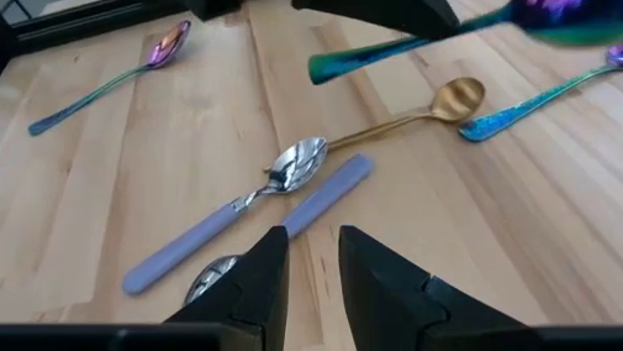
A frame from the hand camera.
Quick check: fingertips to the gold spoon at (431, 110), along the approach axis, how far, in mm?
That'd be 221 millimeters.
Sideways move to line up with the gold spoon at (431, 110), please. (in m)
My estimate is 0.109 meters to the right.
